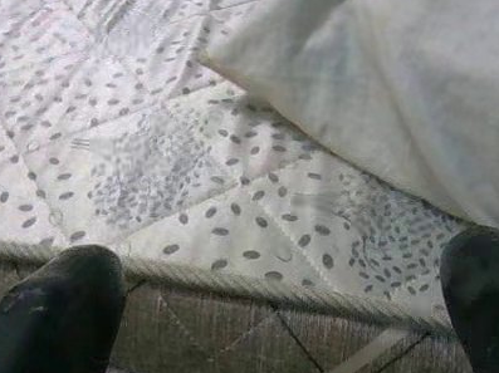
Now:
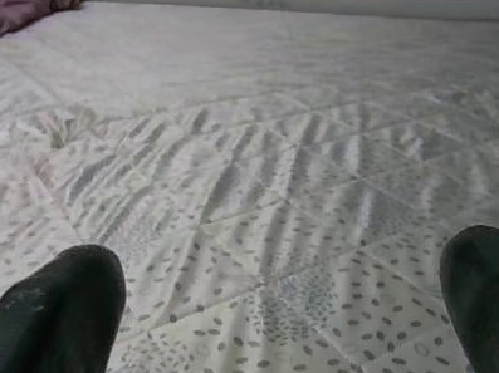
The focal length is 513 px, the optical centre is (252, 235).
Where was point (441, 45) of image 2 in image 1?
out of view
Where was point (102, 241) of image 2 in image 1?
[108, 28]
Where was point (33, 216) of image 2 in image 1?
[35, 8]
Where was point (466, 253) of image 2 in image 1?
on the gripper
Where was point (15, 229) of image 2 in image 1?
[18, 19]
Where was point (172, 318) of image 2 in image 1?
[185, 91]
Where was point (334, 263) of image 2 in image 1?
hidden
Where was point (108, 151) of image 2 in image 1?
out of view
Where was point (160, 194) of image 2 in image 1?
out of view
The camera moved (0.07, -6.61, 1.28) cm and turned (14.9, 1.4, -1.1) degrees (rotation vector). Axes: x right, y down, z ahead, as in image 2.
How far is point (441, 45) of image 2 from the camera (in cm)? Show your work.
In image 1: out of view, so can't triangulate
Depth by eye ≈ 103.5 cm
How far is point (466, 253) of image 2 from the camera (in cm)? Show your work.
In image 1: it moves with the camera, so can't triangulate
Depth by eye ≈ 9.4 cm
